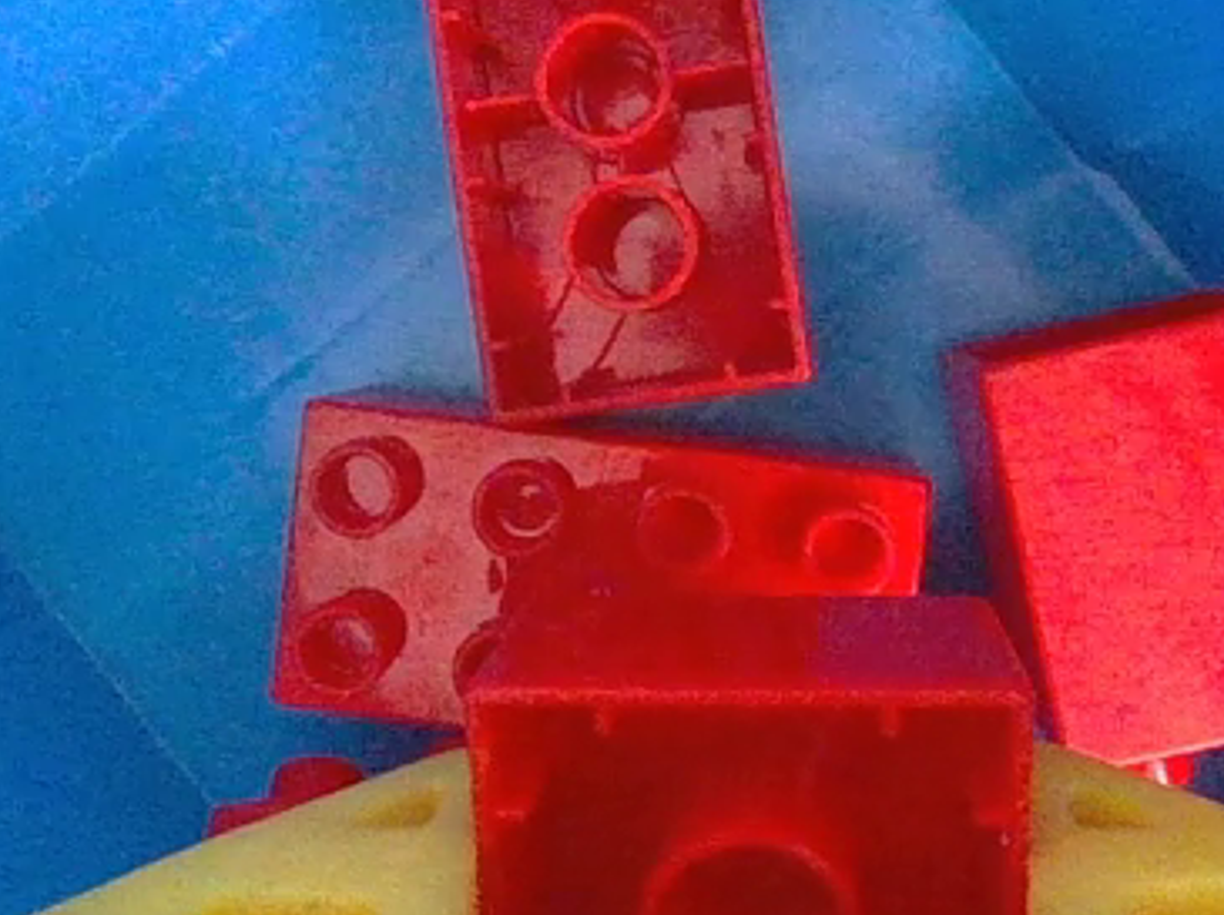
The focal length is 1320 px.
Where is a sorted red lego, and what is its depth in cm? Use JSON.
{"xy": [625, 219], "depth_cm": 13.1}
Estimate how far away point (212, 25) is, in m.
0.142
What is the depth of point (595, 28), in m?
0.124
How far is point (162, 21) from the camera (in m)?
0.135
